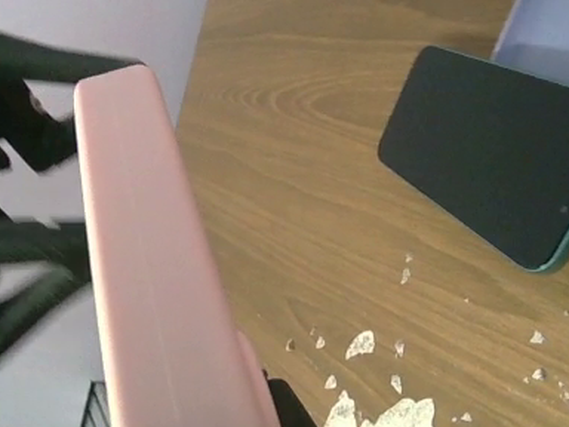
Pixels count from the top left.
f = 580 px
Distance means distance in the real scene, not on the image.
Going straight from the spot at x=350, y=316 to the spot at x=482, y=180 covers 13.2cm.
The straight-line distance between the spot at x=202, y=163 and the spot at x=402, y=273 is 32.2cm.
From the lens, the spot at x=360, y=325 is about 35.3cm away.
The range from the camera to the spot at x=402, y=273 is 33.2cm.
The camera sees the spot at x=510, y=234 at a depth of 24.7cm.
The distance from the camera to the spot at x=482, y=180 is 26.8cm.
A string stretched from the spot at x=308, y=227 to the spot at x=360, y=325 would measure 9.0cm.
